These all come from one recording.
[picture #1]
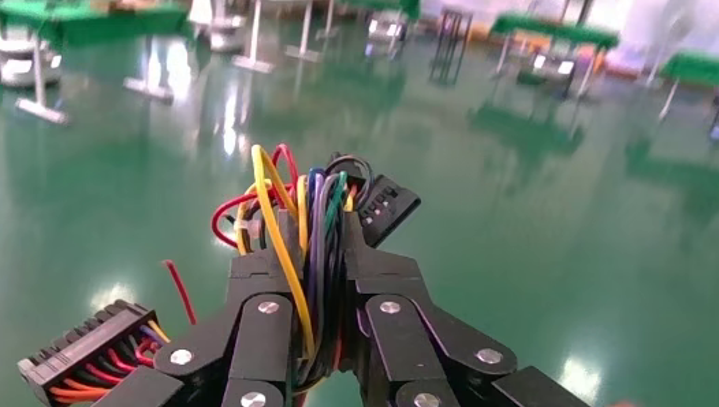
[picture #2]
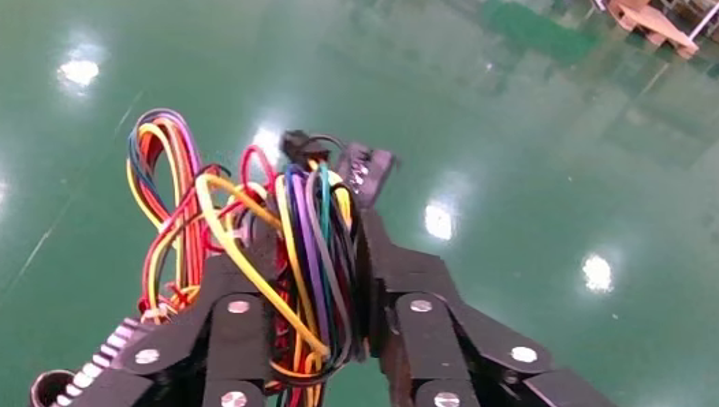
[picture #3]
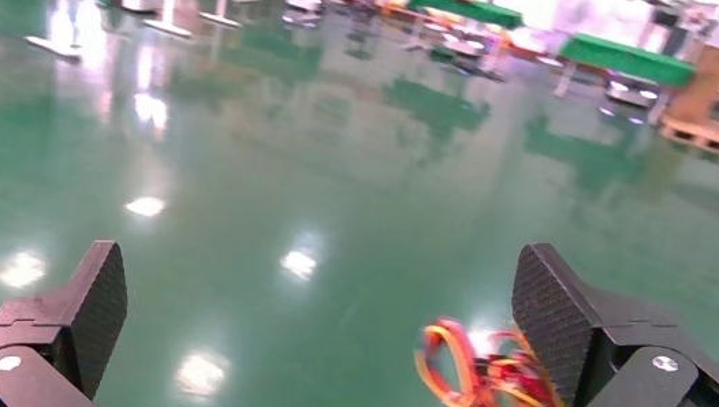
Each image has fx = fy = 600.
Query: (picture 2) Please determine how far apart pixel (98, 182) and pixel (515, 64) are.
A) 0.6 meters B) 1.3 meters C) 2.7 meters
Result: C
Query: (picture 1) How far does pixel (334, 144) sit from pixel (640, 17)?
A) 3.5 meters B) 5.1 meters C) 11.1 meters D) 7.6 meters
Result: A
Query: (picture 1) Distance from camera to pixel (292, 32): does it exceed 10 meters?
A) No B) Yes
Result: A
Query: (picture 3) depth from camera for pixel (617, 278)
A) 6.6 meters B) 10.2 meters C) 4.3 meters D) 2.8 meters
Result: D
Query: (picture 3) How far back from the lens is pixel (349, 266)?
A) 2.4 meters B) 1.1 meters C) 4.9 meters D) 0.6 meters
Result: A
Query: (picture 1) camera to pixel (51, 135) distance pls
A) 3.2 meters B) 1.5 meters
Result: A
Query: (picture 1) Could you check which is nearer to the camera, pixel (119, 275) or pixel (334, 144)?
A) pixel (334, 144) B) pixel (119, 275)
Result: B
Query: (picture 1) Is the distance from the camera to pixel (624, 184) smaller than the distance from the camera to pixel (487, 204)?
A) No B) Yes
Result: A
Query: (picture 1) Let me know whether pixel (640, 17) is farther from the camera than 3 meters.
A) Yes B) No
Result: A
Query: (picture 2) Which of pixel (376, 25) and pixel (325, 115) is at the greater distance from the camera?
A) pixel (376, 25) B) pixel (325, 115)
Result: A
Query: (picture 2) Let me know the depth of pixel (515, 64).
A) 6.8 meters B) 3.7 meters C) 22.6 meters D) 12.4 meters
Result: B
